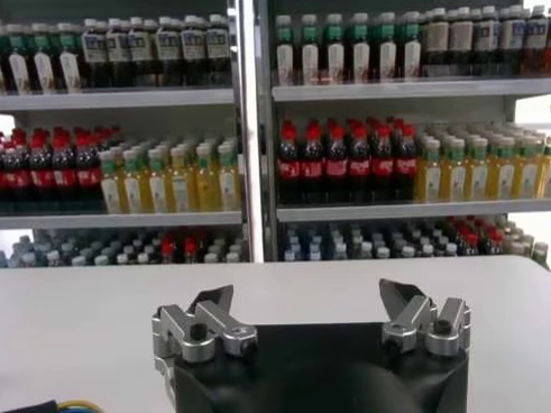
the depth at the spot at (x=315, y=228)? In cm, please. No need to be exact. 137 centimeters
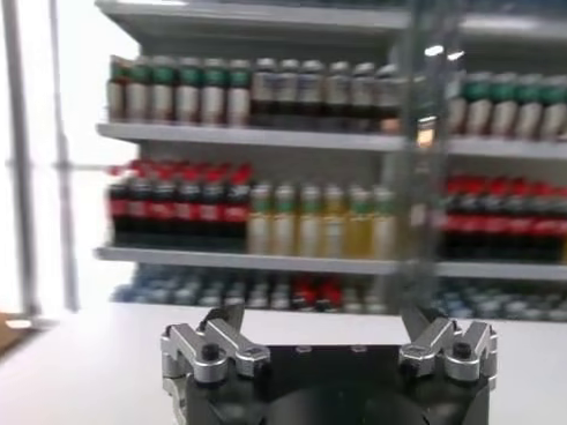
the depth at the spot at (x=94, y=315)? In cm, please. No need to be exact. 55 centimeters
